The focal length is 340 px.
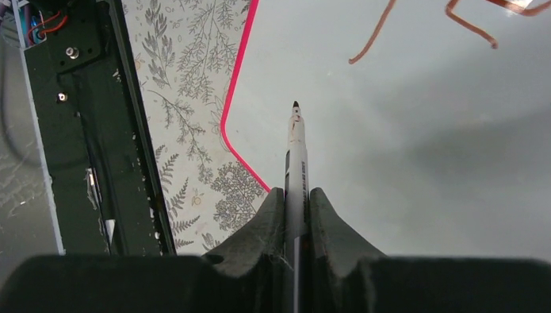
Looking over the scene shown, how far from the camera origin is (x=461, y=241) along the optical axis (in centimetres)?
19.8

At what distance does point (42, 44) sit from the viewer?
17.36 inches

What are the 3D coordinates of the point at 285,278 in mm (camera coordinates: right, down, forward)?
(3, 35, 98)

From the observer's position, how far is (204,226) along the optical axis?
37.0 cm

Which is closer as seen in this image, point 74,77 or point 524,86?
point 524,86

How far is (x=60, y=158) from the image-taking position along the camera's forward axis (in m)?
0.421

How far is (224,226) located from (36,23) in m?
0.352

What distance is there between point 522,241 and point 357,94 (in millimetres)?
119

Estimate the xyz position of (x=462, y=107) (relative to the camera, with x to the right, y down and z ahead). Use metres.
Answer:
(0.092, -0.024, 0.162)

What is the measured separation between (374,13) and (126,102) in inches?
12.62

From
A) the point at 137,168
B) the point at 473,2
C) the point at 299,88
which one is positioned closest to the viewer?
the point at 473,2

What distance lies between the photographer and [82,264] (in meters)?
0.035

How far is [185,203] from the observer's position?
0.377 m

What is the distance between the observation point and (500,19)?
0.134 metres

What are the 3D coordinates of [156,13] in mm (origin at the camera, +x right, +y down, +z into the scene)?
(-138, -167, 405)

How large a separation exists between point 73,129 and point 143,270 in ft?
1.468

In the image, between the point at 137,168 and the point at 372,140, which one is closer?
the point at 372,140

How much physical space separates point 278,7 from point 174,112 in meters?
0.213

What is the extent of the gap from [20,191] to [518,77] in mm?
513

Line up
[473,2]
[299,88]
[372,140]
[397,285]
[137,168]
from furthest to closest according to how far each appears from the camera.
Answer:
1. [137,168]
2. [299,88]
3. [372,140]
4. [473,2]
5. [397,285]

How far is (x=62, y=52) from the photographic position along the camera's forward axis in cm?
42.6

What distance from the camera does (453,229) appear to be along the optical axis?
0.198 meters

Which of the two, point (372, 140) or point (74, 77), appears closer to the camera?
point (372, 140)
